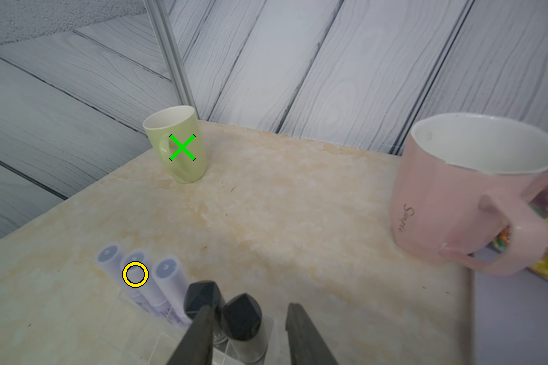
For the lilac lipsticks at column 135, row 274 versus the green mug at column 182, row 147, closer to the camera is the lilac lipsticks.
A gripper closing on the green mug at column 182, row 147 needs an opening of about 6.8 cm.
